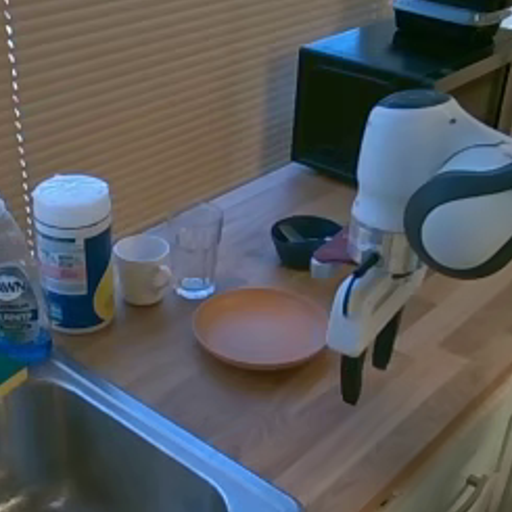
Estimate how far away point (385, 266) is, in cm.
86.8
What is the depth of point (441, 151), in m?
0.808
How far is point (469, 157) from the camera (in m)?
0.773
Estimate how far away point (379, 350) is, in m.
1.012
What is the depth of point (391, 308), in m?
0.923
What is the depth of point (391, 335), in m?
0.993
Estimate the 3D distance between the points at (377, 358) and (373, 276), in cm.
18.7
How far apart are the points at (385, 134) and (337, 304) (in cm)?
17.5
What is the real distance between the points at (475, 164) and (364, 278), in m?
0.165
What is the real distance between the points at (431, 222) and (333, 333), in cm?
18.2
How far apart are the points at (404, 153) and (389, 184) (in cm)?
3.5
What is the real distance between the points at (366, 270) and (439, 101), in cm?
17.9
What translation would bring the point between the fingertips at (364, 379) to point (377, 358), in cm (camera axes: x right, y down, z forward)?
2.2, -2.2, 2.6
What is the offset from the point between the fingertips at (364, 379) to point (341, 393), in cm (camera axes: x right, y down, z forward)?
-3.5, 1.3, -3.2
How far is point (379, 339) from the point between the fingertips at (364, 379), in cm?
5.2
